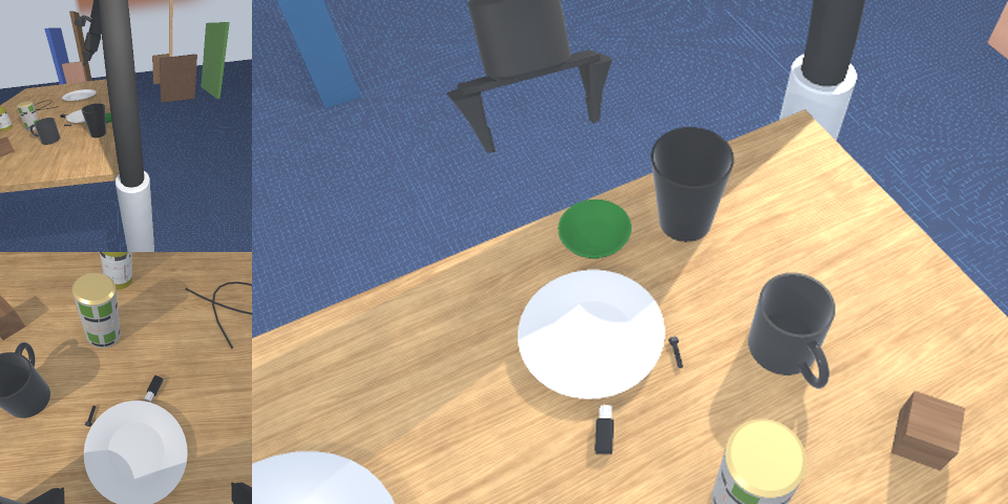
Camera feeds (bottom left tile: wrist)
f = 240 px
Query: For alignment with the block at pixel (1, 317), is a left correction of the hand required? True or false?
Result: true
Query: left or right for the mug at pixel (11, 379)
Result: The answer is left.
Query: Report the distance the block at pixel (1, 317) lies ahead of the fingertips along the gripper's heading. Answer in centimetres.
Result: Close to 30.4 cm.
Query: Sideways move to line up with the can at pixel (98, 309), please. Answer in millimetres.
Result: It's 73 mm to the left.
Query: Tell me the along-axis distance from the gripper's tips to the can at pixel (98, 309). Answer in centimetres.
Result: 24.1 cm ahead.
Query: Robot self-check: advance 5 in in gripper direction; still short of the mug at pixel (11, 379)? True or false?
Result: true
